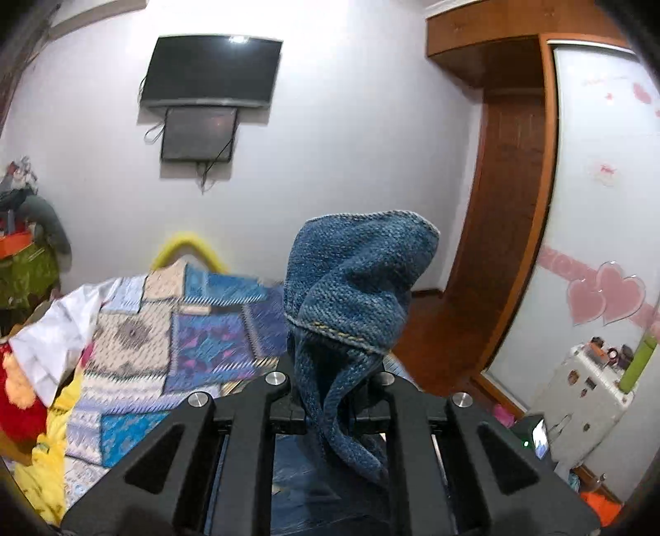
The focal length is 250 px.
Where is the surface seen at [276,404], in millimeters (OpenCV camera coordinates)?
(-18, 46, 73)

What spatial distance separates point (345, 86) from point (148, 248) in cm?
156.2

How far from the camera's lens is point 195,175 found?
1.193 meters

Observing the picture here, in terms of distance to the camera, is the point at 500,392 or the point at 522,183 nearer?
the point at 500,392

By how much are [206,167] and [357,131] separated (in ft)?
3.141

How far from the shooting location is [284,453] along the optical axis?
0.298 m

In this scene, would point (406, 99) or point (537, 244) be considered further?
point (406, 99)

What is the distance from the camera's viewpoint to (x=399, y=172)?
1702 millimetres

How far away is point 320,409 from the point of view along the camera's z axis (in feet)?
0.250

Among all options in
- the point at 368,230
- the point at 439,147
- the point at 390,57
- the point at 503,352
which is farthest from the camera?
the point at 439,147

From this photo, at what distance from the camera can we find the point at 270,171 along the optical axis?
136.4 centimetres

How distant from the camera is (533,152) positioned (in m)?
1.286

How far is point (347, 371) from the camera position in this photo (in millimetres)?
75

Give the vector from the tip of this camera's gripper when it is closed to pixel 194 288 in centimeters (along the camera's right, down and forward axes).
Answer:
(-39.7, 3.4, 53.3)

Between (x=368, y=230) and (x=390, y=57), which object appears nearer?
(x=368, y=230)

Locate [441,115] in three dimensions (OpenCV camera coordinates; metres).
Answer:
(0.901, -1.224, 1.657)

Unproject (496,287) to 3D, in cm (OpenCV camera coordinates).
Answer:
(130.9, 17.9, 168.0)

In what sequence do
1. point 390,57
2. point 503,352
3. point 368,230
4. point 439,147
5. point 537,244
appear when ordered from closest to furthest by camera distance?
point 368,230 → point 537,244 → point 503,352 → point 390,57 → point 439,147

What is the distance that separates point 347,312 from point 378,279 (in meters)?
0.014

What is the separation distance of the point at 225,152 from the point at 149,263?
79.2cm

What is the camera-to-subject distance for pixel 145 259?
1.220 metres

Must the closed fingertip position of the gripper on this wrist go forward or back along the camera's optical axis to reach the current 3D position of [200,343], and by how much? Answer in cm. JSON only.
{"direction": "forward", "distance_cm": 40.9}

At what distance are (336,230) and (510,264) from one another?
201.0 centimetres

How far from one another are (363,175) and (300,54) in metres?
0.919

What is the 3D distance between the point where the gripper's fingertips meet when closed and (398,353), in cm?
148.4

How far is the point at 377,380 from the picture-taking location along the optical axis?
81 millimetres

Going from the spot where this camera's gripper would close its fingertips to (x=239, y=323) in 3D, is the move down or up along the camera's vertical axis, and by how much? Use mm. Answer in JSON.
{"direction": "down", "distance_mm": 120}
